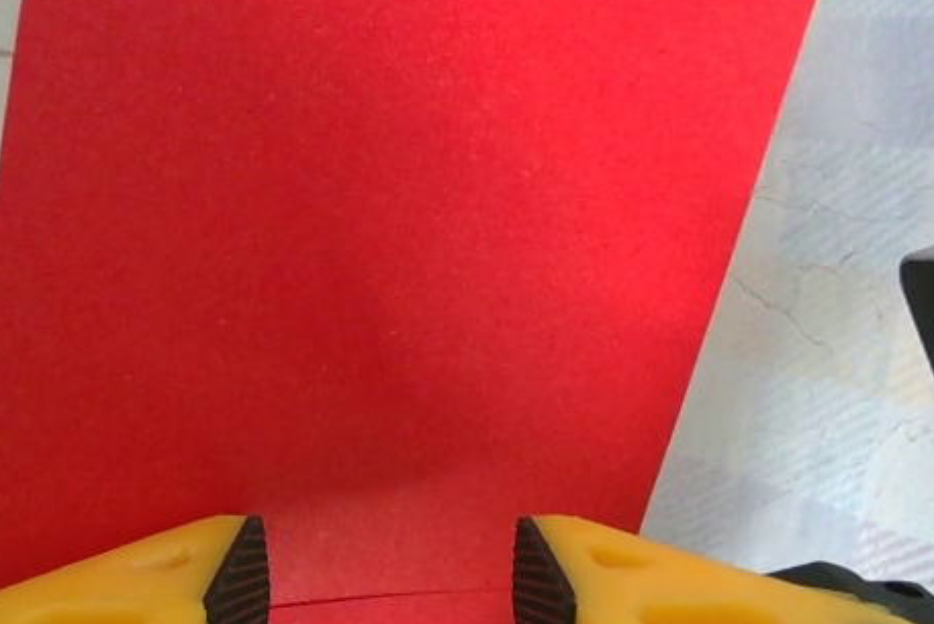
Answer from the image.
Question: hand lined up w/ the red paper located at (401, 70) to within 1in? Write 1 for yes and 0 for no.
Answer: 0

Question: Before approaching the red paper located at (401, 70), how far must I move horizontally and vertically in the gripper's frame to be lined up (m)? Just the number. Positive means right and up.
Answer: 0.002, 0.049

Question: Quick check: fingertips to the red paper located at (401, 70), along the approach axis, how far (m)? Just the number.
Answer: 0.031

